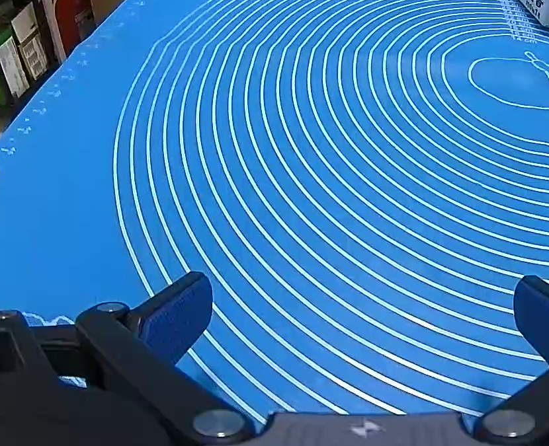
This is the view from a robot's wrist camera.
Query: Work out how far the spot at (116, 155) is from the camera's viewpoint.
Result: It's roughly 267 mm from the lens.
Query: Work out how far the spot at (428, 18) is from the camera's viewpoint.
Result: It's roughly 350 mm from the lens.
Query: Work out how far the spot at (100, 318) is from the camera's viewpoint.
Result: It's roughly 96 mm from the lens.
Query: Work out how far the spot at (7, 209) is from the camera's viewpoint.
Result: It's roughly 246 mm from the lens.
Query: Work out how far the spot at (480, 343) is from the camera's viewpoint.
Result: It's roughly 180 mm from the lens.
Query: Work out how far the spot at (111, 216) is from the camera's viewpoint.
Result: It's roughly 238 mm from the lens.
